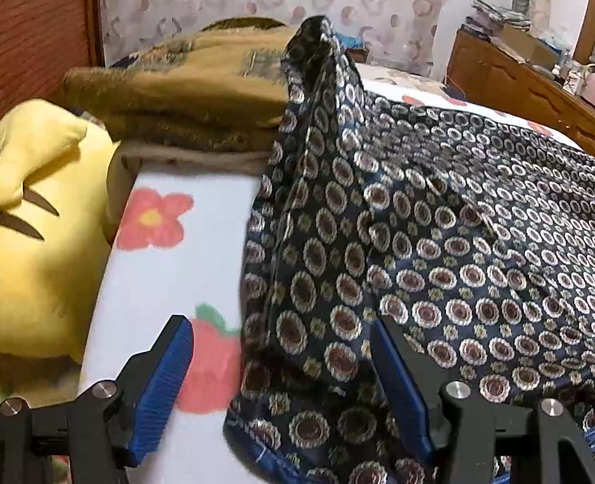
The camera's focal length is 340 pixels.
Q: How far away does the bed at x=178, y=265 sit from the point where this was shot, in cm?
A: Depth: 16.6 centimeters.
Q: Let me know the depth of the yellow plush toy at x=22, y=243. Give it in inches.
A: I'd estimate 10.2 inches.
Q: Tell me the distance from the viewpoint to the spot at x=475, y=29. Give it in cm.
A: I'd say 170.6 centimeters.
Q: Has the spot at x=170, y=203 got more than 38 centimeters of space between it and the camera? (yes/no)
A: no
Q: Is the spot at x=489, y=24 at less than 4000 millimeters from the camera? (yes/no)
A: yes
